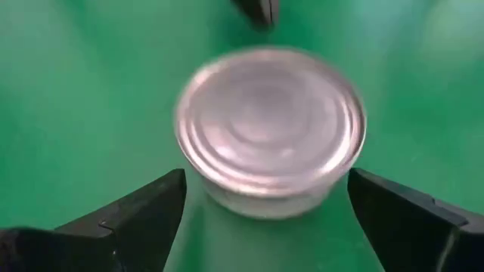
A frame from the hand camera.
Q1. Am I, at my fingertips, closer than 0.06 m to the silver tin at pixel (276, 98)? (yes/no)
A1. Yes

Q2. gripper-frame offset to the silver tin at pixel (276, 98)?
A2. Right: 0.004 m, up: 0.033 m and forward: 0.014 m

